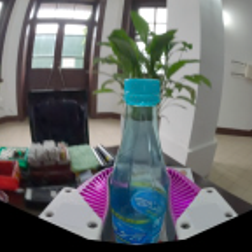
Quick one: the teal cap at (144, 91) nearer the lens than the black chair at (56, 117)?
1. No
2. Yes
2
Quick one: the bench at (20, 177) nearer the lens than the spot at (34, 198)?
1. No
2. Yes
1
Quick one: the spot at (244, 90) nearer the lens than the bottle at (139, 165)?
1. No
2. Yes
1
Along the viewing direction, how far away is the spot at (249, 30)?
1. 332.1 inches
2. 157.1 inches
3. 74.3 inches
3
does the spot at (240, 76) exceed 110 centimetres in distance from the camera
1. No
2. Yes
2
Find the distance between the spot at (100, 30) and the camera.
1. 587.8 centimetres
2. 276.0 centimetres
2
